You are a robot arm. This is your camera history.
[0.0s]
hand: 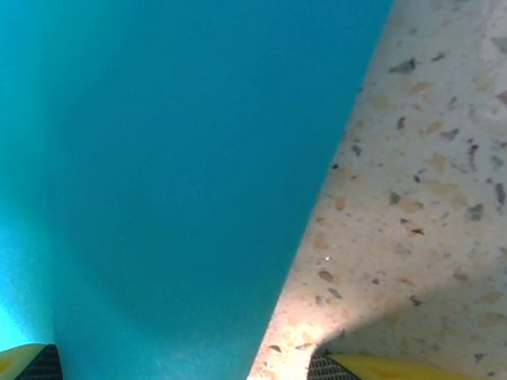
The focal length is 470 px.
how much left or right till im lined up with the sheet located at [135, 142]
1.0 centimetres to the left.
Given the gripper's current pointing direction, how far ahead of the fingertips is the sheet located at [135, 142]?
0.6 centimetres.
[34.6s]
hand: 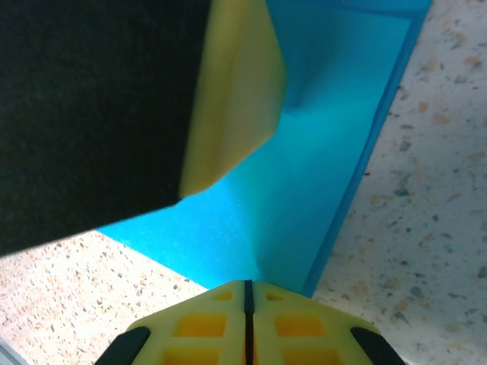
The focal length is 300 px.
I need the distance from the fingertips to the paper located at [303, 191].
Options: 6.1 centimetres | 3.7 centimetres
3.7 centimetres
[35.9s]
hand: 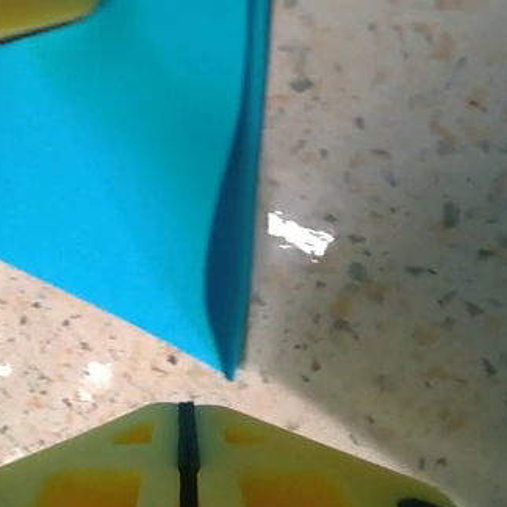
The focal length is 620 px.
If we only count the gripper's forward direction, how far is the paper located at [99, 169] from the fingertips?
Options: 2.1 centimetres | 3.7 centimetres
3.7 centimetres
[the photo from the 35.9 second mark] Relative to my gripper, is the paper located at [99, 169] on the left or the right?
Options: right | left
left
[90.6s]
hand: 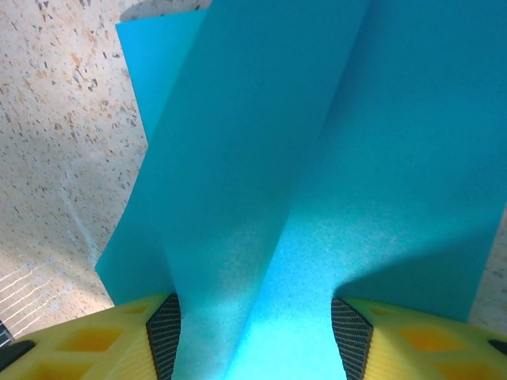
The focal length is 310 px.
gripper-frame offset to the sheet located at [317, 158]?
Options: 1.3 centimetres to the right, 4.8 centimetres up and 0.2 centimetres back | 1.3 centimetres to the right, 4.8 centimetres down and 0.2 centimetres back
1.3 centimetres to the right, 4.8 centimetres up and 0.2 centimetres back
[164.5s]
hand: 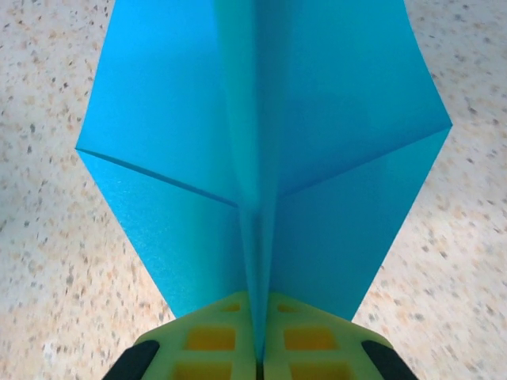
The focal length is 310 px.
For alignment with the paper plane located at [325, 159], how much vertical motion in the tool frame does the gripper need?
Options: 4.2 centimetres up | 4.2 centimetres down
4.2 centimetres up
